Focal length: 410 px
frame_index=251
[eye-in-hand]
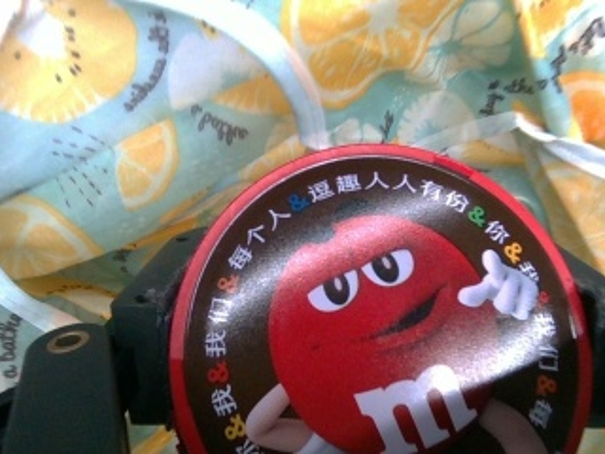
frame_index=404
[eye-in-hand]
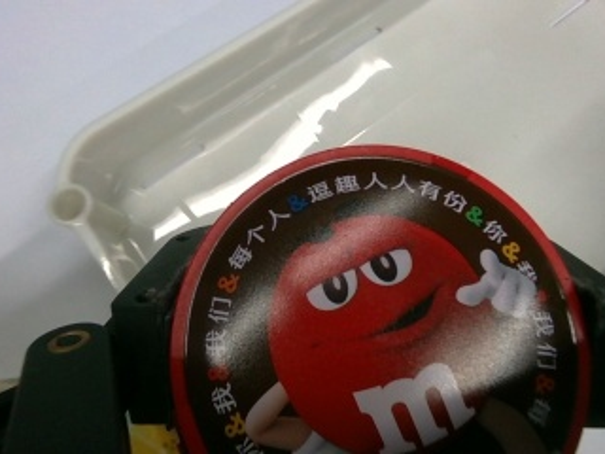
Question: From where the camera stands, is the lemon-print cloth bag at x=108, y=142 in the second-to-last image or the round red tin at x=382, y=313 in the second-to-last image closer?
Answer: round red tin

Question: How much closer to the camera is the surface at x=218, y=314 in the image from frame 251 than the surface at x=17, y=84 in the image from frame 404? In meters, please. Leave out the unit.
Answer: 0.142

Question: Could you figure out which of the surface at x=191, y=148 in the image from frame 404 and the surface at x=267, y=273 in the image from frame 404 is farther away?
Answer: surface at x=191, y=148 in the image from frame 404

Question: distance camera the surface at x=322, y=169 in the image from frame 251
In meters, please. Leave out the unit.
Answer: 0.073

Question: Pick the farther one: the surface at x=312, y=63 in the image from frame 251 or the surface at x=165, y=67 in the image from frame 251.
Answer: surface at x=165, y=67 in the image from frame 251

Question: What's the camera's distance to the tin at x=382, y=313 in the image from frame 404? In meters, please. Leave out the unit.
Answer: 0.068

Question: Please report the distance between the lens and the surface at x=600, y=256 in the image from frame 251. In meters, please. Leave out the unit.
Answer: 0.119

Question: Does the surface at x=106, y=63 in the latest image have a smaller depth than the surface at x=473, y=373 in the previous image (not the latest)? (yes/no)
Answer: no

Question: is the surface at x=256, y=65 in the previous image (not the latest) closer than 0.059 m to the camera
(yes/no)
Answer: no

